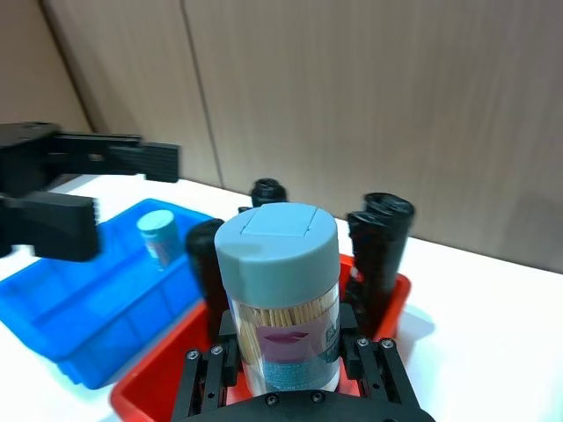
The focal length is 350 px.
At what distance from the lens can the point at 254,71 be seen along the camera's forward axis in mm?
514

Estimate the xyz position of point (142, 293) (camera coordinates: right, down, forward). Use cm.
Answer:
(-14.7, 8.7, 36.7)

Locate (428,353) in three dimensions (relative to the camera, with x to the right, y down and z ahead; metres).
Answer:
(0.152, 0.146, 0.351)

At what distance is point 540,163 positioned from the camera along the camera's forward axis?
369 mm

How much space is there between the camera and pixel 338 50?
0.430 metres

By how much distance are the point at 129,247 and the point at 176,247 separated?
10.1 centimetres

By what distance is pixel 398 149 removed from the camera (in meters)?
0.451

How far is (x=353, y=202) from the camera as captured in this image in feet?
1.758

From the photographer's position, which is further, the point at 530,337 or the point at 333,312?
the point at 530,337

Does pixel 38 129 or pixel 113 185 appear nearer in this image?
pixel 38 129

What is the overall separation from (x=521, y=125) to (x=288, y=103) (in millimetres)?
291

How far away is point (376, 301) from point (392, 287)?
2.0 centimetres

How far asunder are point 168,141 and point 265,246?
2.166 ft

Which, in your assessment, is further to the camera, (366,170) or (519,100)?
(366,170)

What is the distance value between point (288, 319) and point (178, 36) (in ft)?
1.883

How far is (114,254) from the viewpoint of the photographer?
507 mm

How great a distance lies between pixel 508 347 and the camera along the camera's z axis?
1.129 ft

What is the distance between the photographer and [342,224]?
555mm

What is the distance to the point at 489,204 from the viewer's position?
422mm

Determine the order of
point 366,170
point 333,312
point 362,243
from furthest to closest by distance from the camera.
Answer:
1. point 366,170
2. point 362,243
3. point 333,312

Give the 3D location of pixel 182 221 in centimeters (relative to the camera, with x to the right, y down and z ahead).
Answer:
(-14.1, 1.5, 50.1)

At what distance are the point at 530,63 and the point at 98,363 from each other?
51.6 centimetres

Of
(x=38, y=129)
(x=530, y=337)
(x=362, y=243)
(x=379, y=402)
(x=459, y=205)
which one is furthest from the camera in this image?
(x=459, y=205)
